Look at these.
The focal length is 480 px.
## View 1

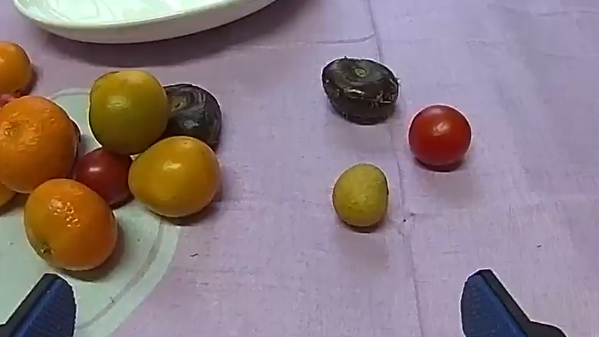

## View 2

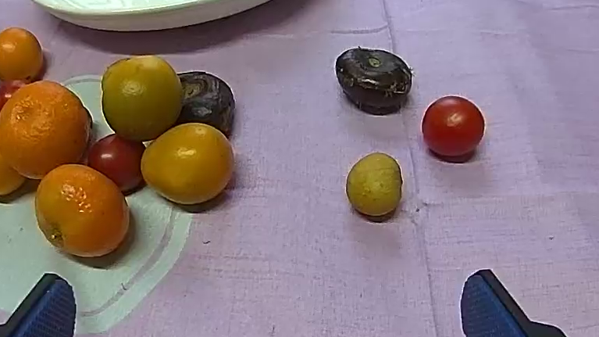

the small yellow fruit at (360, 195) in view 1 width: 25mm
